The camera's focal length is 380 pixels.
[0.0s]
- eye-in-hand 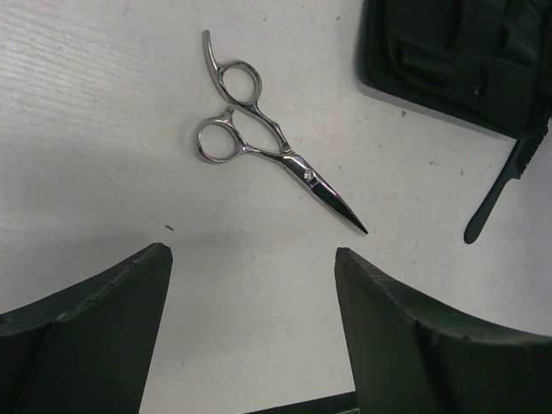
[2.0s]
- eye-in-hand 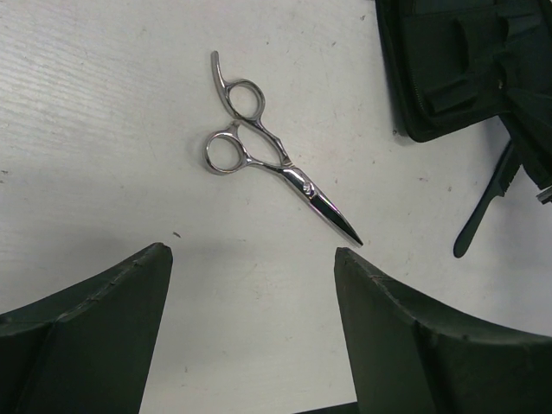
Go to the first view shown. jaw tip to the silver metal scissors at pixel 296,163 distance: 0.10 m.
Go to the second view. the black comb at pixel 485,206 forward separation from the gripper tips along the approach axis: 0.16 m.
